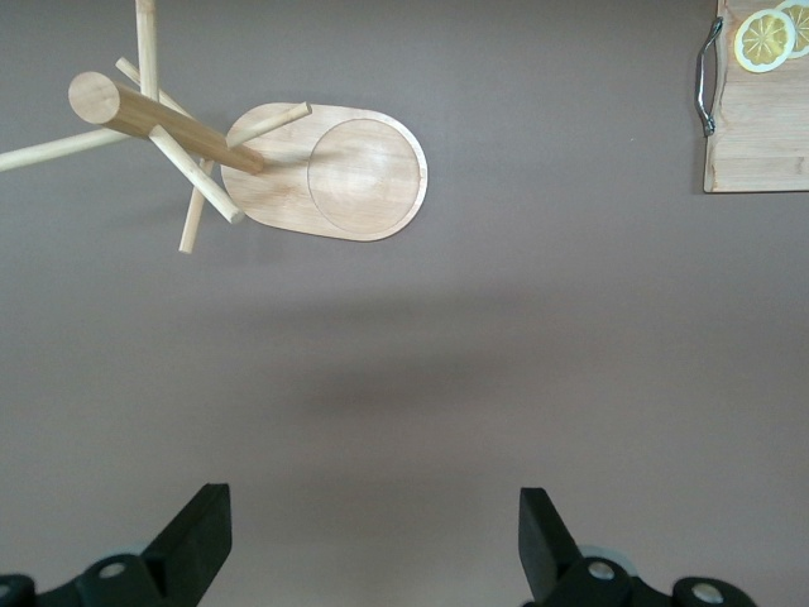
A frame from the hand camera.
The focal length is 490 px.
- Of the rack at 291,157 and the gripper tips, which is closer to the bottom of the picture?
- The gripper tips
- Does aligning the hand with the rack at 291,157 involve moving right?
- No
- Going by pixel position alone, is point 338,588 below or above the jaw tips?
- Below
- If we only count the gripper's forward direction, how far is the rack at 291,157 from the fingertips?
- 0.357 m
